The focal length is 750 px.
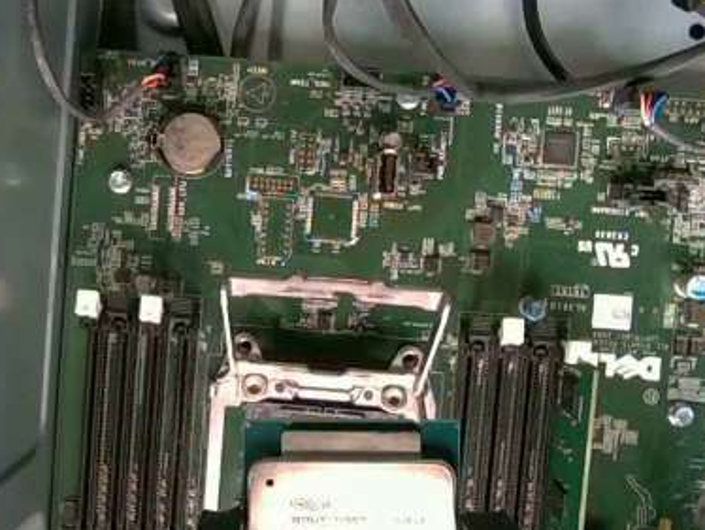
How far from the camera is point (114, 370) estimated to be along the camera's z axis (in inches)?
9.81

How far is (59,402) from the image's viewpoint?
9.90 inches

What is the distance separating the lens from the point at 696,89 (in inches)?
10.45

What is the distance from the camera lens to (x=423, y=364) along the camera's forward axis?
0.803ft

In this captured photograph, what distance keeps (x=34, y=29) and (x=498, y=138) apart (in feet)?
0.49

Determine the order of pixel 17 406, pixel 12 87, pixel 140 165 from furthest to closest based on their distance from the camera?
pixel 140 165
pixel 17 406
pixel 12 87

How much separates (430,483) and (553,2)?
18.3cm

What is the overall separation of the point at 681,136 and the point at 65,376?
0.22m

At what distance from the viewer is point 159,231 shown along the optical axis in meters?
0.25

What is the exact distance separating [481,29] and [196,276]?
0.13 meters

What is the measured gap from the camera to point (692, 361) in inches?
10.16

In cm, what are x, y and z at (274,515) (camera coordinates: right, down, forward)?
(-1.6, 4.9, 14.7)

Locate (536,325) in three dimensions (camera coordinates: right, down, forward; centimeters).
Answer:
(5.9, 1.9, 24.6)

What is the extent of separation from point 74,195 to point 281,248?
73 mm

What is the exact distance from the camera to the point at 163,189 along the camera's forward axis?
0.815 feet

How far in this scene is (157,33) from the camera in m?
0.26

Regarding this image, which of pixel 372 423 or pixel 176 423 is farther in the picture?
pixel 176 423

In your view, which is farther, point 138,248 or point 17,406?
point 138,248

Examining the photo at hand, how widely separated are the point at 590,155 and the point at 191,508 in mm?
181

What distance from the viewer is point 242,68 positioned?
0.25m

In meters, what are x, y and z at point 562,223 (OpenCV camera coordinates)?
(0.070, -0.014, 0.254)

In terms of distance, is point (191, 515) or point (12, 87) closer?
point (12, 87)

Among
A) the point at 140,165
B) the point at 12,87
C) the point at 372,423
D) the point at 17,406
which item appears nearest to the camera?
the point at 372,423
